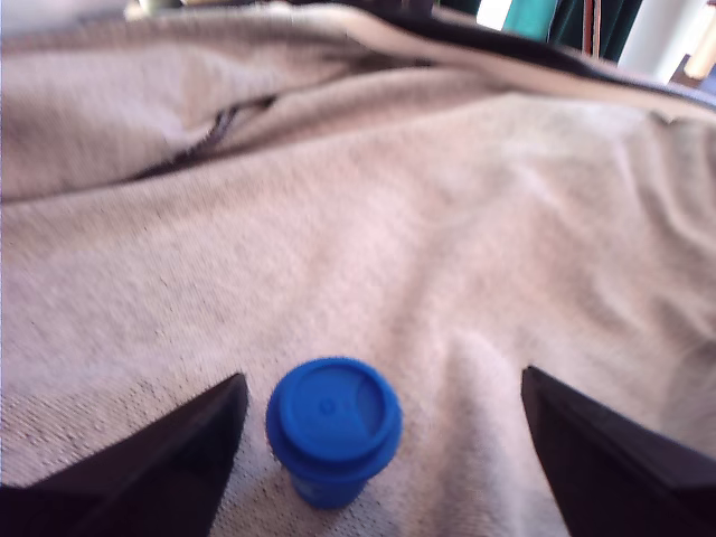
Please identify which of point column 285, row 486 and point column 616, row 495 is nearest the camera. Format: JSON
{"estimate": "point column 616, row 495"}
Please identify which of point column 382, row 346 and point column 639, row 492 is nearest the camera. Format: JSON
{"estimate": "point column 639, row 492"}
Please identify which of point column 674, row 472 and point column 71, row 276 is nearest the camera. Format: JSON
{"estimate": "point column 674, row 472"}
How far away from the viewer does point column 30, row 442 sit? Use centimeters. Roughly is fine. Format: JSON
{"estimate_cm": 15}
